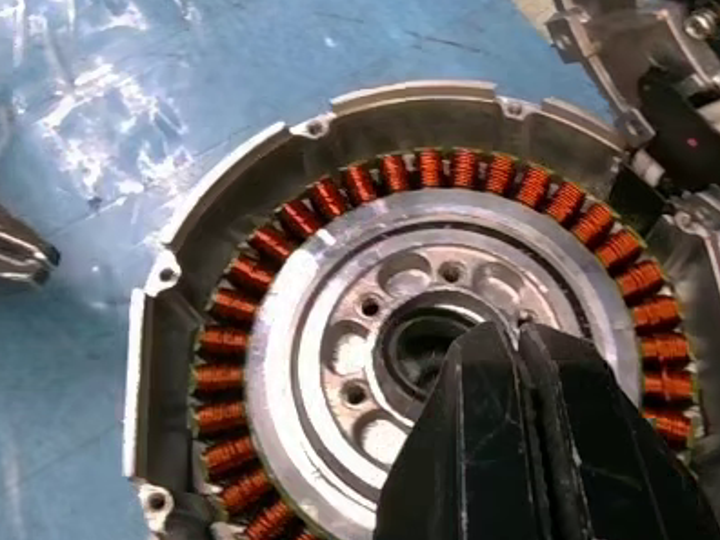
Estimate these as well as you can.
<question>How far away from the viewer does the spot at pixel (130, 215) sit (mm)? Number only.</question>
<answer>161</answer>
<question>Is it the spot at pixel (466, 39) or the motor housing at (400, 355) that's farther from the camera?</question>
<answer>spot at pixel (466, 39)</answer>
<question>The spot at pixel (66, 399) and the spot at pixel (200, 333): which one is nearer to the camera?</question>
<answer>spot at pixel (200, 333)</answer>
